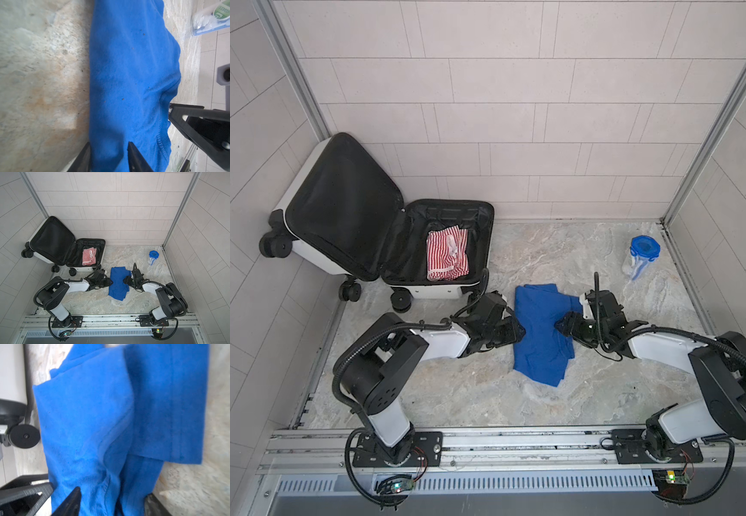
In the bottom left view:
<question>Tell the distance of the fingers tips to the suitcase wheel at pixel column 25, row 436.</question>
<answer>25.9 cm.</answer>
